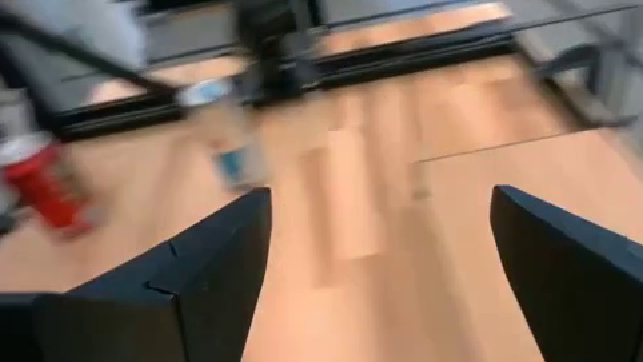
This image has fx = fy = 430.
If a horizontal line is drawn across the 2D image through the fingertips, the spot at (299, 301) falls below it.
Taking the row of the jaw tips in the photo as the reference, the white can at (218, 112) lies above it.
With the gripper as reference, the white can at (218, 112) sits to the left.
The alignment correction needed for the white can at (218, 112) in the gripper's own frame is 14.6 centimeters left and 9.0 centimeters down.
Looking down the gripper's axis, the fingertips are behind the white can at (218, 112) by 33.7 centimeters.
